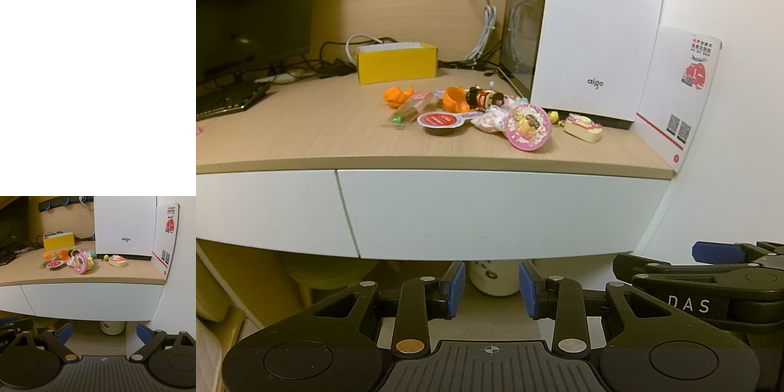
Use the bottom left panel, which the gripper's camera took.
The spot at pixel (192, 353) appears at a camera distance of 0.043 m.
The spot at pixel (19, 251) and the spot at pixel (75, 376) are 1.080 m apart.
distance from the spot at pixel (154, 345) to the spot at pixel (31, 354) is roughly 0.078 m
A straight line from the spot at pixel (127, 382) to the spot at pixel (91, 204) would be 0.940 m long.
